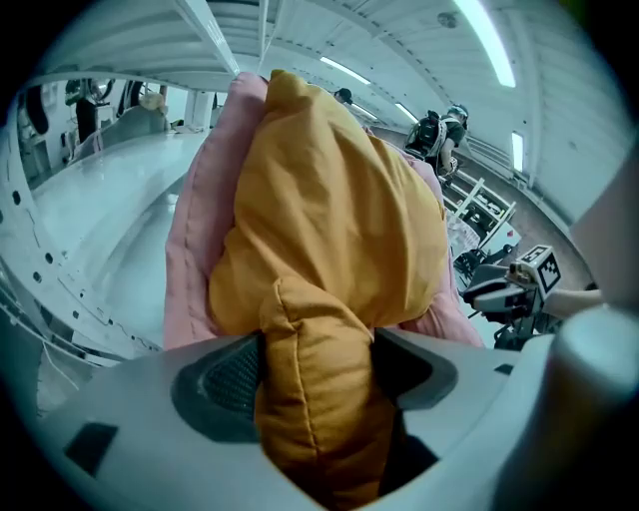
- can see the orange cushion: Yep.
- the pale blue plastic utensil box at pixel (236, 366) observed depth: Can't see any pale blue plastic utensil box.
